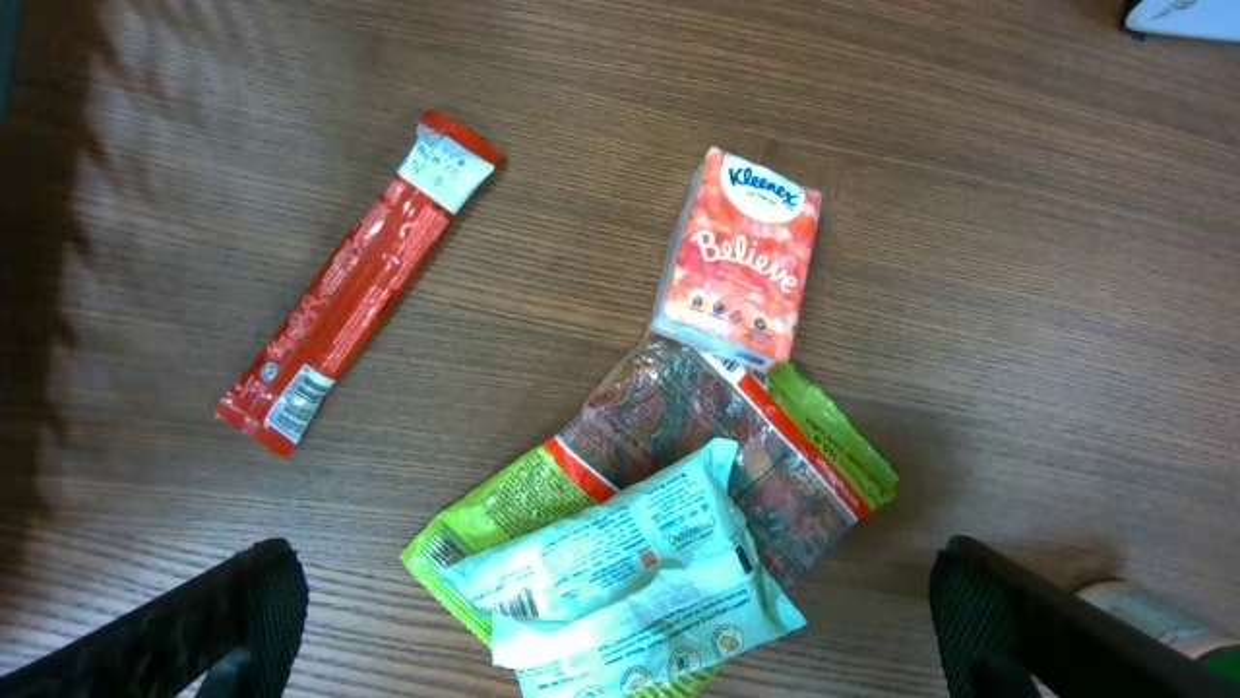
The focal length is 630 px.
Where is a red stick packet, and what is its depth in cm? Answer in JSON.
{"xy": [353, 282], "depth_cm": 24.6}
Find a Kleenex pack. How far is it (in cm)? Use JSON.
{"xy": [741, 256], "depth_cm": 23.5}
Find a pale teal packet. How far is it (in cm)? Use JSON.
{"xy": [640, 571], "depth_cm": 23.6}
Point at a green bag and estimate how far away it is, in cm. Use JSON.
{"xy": [824, 456], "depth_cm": 26.6}
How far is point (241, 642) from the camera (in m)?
0.081
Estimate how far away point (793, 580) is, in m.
0.275
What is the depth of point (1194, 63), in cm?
29.1
